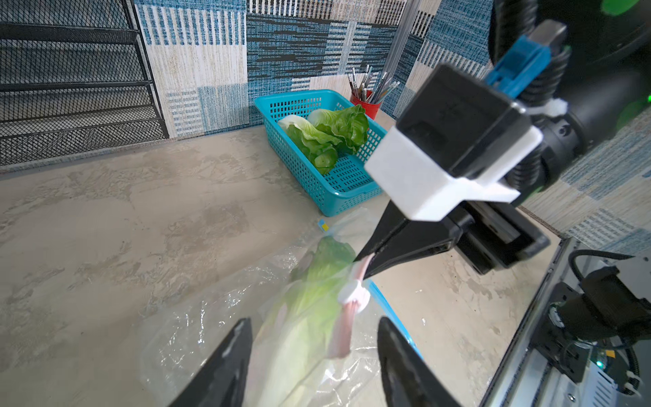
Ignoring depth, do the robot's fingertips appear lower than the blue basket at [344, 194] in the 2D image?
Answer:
Yes.
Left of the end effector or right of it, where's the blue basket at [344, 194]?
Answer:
Right.
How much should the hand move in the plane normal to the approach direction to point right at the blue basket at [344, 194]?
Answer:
Right 5.1 centimeters, down 8.4 centimeters.
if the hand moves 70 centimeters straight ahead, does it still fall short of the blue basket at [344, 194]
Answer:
No.
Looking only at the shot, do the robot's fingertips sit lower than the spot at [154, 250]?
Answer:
Yes.
